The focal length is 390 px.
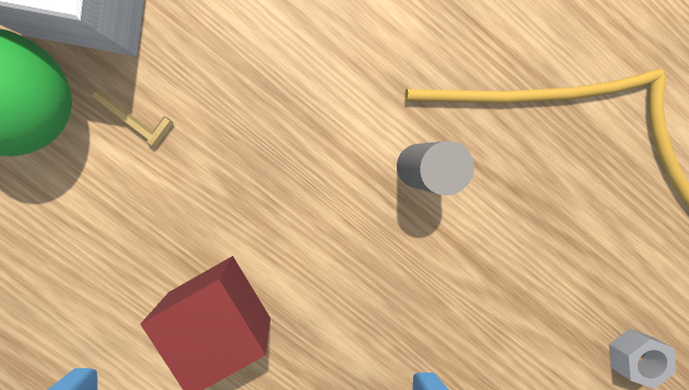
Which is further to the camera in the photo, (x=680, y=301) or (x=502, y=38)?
(x=680, y=301)

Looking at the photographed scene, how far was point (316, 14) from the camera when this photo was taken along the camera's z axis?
0.675 feet

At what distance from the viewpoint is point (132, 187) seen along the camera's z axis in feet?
0.659

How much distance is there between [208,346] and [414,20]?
0.636ft

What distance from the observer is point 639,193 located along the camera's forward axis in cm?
24.1

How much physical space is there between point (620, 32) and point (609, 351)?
0.590ft

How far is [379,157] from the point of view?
0.716 ft

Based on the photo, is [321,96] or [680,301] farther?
[680,301]

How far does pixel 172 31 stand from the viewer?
7.72 inches

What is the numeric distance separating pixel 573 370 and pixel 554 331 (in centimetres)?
2.8

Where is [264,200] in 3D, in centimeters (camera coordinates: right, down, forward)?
(-4.5, 0.3, 21.2)

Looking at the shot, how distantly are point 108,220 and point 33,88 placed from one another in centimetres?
7.7

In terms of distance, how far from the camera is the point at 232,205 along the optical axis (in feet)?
0.687

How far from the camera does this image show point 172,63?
0.198 metres

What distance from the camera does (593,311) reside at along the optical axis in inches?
9.66

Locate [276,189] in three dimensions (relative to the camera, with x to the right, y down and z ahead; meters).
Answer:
(-0.039, -0.003, 0.212)

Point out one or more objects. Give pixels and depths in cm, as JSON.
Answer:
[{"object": "hex key", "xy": [133, 121], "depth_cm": 19.3}, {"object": "cylinder", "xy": [436, 167], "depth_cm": 18.2}, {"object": "block", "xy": [209, 327], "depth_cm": 17.3}, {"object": "nut", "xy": [651, 362], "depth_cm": 24.8}]
